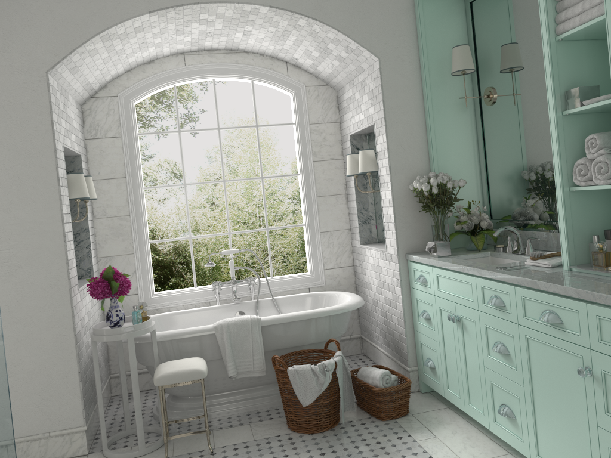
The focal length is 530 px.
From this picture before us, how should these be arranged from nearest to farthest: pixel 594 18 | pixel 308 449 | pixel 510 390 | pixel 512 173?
pixel 594 18 → pixel 510 390 → pixel 308 449 → pixel 512 173

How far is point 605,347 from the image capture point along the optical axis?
2.30 meters

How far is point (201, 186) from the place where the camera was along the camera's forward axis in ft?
33.4

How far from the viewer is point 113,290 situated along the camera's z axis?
3762 mm

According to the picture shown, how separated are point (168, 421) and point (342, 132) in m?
3.14

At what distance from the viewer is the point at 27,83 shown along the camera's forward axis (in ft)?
12.2

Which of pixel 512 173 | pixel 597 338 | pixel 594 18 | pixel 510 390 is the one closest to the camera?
pixel 597 338

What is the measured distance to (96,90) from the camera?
4906 millimetres

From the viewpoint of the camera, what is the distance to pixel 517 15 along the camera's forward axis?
3778mm

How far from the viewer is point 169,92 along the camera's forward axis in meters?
10.0

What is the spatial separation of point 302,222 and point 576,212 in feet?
25.8

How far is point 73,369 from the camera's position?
3.77 m

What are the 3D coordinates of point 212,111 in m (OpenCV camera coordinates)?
(-1.81, -1.85, 10.23)

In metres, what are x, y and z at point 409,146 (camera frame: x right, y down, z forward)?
(0.86, -0.50, 4.35)

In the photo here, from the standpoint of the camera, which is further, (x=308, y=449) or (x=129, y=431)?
(x=129, y=431)

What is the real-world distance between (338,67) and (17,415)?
3786 millimetres

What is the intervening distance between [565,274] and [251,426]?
2.51 meters

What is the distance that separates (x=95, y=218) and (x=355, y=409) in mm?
2905

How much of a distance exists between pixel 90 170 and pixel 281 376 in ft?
8.73

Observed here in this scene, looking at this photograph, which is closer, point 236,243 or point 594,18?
point 594,18

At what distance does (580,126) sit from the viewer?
2.91 meters

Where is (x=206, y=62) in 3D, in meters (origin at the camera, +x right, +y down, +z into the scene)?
(-0.97, -1.42, 5.18)

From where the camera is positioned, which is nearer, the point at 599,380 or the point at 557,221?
the point at 599,380
